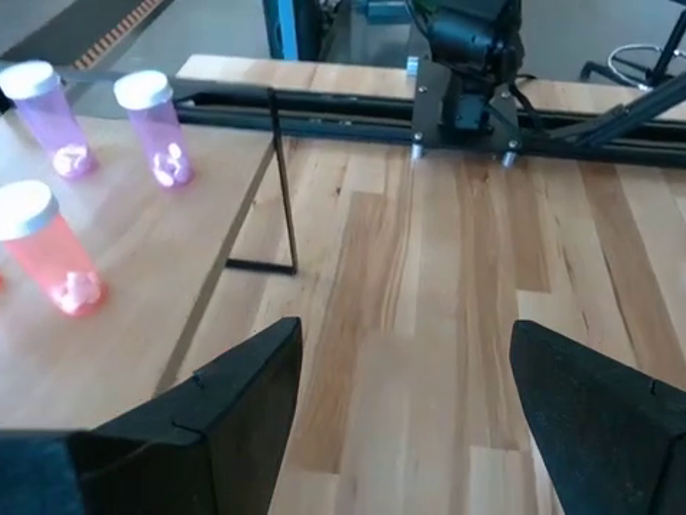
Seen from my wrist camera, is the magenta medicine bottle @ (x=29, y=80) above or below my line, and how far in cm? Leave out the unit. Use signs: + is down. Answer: -6.2
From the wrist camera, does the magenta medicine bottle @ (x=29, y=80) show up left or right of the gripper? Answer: left
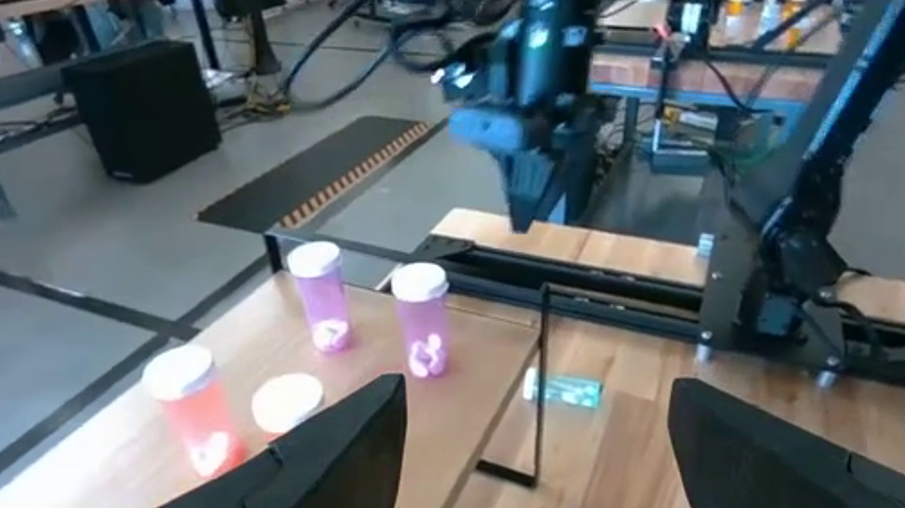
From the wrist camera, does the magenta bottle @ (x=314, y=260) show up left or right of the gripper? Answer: left
